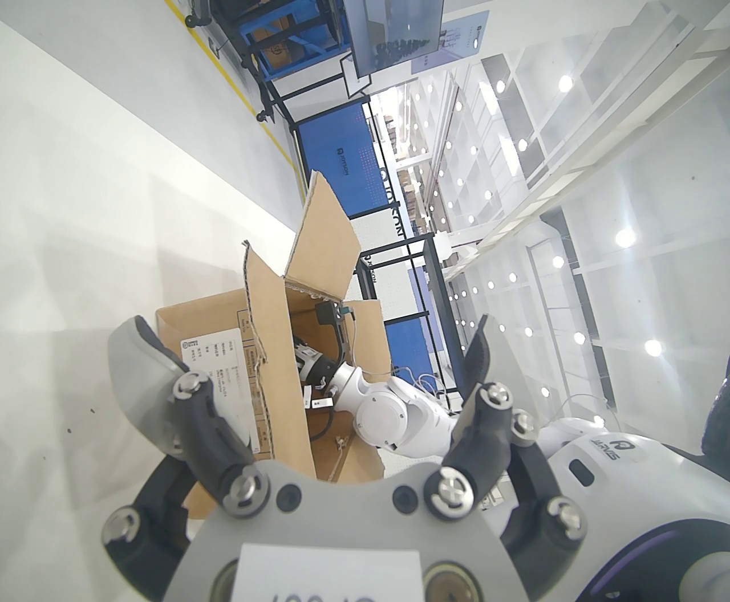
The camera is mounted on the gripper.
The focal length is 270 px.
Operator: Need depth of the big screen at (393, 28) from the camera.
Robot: 7.0 feet.
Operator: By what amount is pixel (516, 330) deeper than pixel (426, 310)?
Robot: 8.0 feet.
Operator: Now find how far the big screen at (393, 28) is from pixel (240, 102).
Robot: 4.7 feet.
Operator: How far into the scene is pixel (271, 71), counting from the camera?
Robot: 8.9 feet.
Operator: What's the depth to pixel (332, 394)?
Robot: 1.4 feet.
